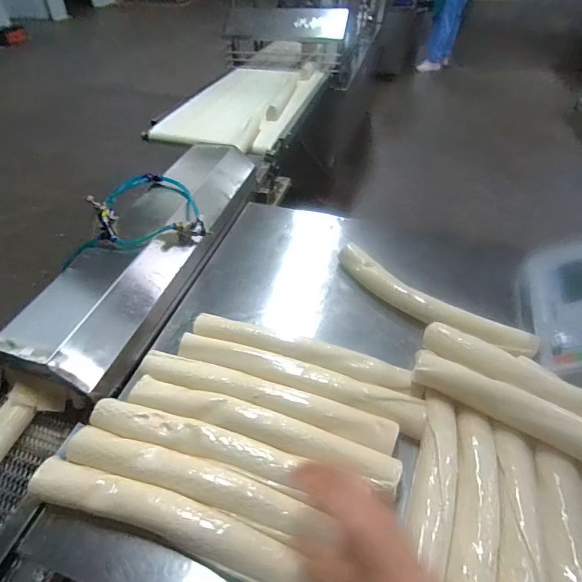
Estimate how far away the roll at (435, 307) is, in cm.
71.9
